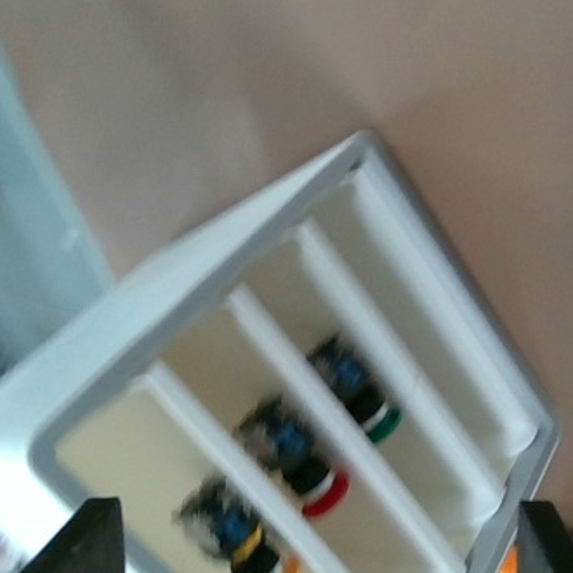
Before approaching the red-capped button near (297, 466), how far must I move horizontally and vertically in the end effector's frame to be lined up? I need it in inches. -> 1.3 in left, then 3.1 in down
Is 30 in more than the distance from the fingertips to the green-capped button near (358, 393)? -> Yes
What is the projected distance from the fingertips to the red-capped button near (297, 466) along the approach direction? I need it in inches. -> About 10.4 in
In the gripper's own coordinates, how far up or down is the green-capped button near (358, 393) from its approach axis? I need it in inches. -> 1.7 in down
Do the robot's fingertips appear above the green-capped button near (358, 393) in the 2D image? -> No
